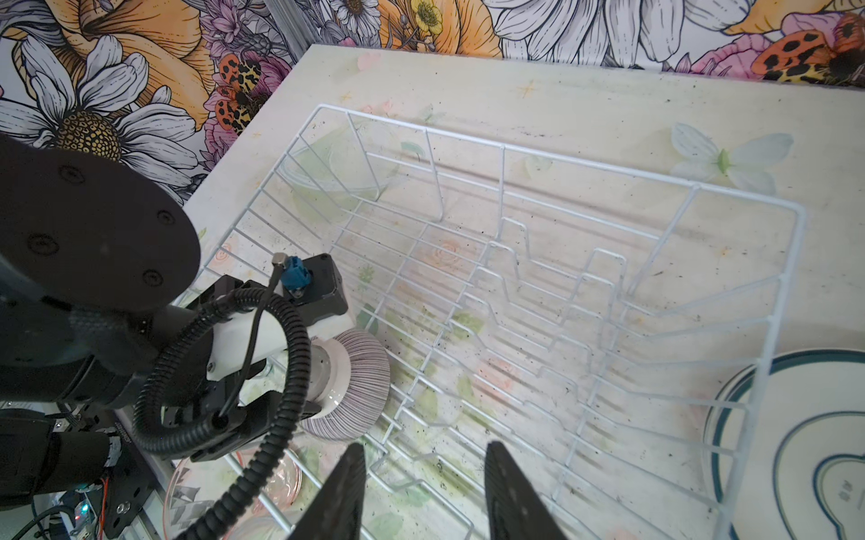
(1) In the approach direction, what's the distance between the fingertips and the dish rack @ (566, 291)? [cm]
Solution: ~22.0cm
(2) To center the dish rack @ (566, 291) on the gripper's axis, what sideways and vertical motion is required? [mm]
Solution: right 154mm, then down 61mm
